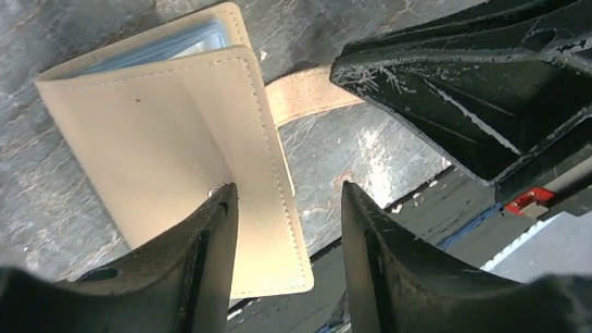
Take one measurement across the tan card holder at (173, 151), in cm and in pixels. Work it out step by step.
True size ~ 11.8 cm
Edge pixels: (156, 27), (311, 287)
Size in the image = sqrt((311 - 156)**2 + (287 - 27)**2) = 303 px
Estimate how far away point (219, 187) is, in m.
0.151
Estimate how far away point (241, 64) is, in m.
0.128
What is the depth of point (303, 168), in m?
0.223
